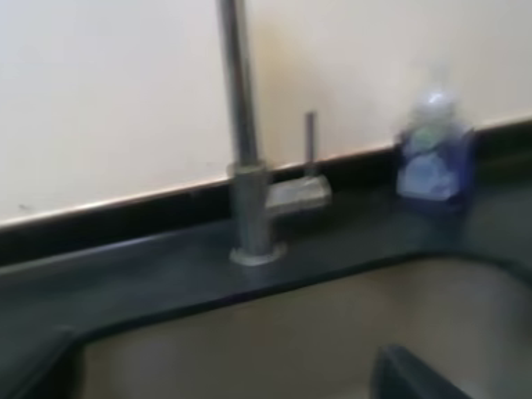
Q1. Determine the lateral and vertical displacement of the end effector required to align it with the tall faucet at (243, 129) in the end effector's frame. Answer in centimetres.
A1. 0.8 centimetres right, 5.4 centimetres down.

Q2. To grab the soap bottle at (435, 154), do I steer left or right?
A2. Right.

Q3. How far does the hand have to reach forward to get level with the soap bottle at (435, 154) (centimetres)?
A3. Roughly 33.8 centimetres.

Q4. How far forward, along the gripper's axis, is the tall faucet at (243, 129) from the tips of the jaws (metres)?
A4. Roughly 0.292 metres.

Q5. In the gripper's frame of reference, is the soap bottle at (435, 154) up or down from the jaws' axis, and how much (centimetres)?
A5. 9.4 centimetres down.

